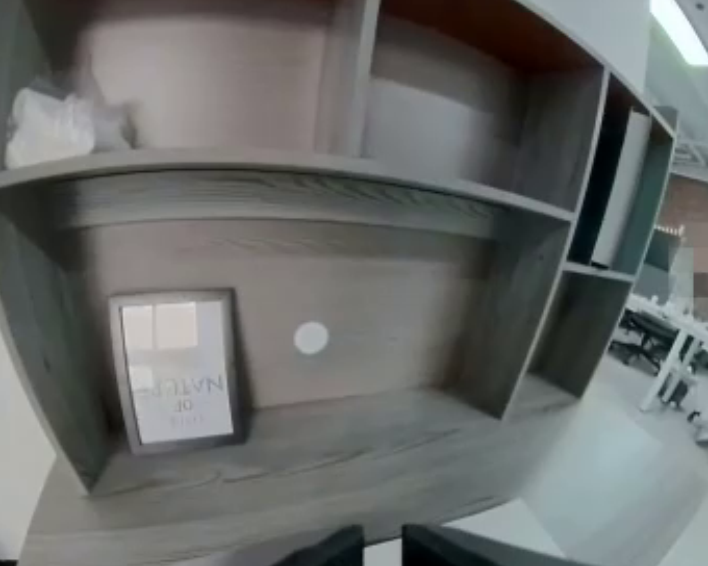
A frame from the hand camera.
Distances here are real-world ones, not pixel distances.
**Question:** The spot at (261, 408) is how far from the spot at (132, 292)?
**Answer:** 247mm

**Question:** How far into the scene is the spot at (242, 306), counting from the camera?
**Answer:** 406mm

**Question:** Work out how far the spot at (159, 179) is from the camera's viewpoint.
**Answer:** 320mm

**Question:** Give the 3D distance separating the spot at (242, 306) and the spot at (477, 396).
**Answer:** 430mm

**Question:** How distant is the spot at (307, 163) from the spot at (119, 259)?
**Answer:** 255mm

**Question:** checking depth order, the spot at (119, 259) or the spot at (477, 396) nearer the camera?
**Answer:** the spot at (119, 259)

**Question:** i need the depth for the spot at (261, 408)
**Answer:** 450mm

